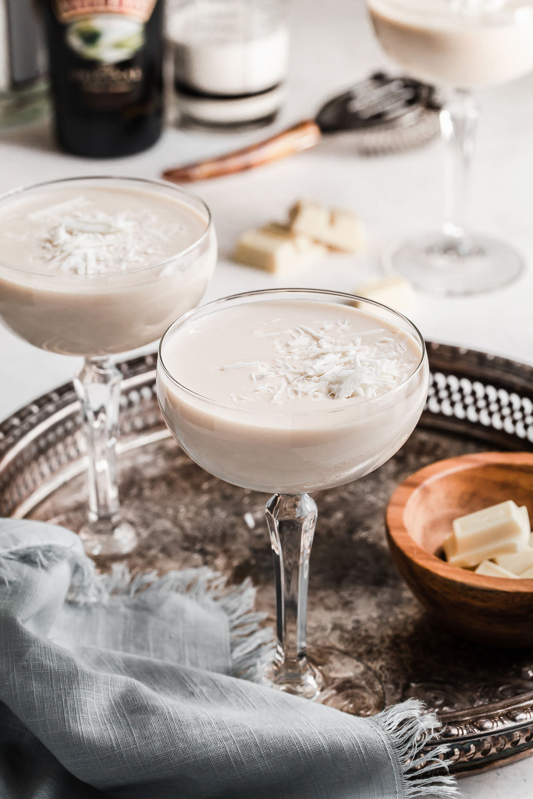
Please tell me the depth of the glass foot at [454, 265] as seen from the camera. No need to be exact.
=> It's about 89 centimeters away.
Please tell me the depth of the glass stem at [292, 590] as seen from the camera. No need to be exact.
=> It's about 53 centimeters away.
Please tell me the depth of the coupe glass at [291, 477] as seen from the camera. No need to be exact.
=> It's about 48 centimeters away.
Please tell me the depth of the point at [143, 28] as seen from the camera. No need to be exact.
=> It's about 91 centimeters away.
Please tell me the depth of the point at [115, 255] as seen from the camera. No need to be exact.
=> It's about 56 centimeters away.
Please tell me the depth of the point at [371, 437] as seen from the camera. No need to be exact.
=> It's about 48 centimeters away.
